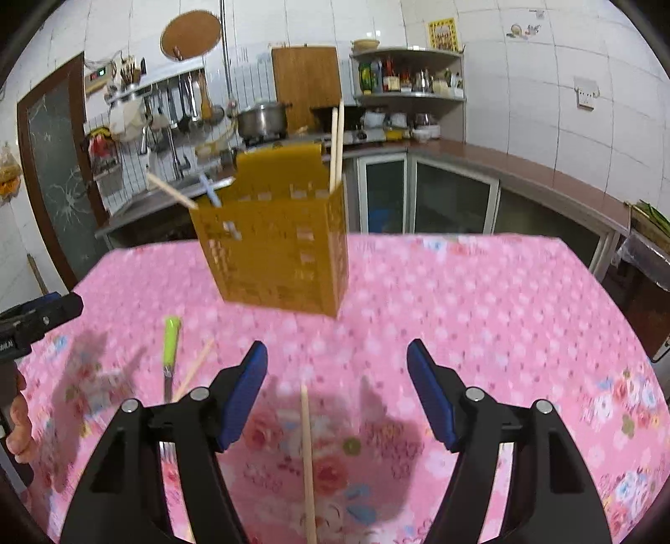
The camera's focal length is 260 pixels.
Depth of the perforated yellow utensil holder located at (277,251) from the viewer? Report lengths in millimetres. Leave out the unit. 242
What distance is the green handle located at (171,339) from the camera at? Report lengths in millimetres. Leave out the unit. 245
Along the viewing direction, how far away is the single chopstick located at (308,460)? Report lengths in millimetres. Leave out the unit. 153
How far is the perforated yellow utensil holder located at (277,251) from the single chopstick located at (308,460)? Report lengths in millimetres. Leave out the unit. 186
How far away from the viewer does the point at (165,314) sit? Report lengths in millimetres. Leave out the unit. 290
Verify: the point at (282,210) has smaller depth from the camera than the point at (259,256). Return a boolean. true
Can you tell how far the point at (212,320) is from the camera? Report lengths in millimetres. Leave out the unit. 280
